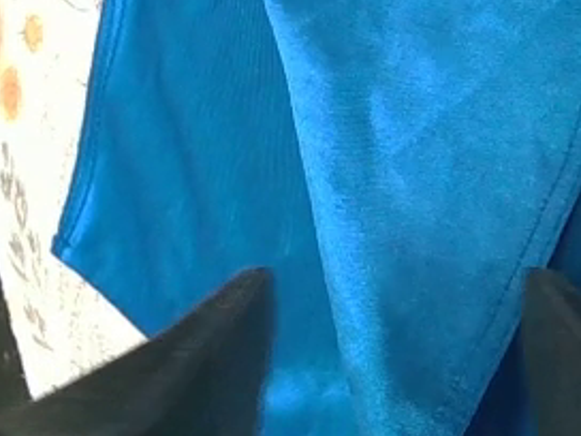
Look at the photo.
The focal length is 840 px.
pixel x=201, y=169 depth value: 28.7cm
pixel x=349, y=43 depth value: 21.0cm
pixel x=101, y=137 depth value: 33.7cm
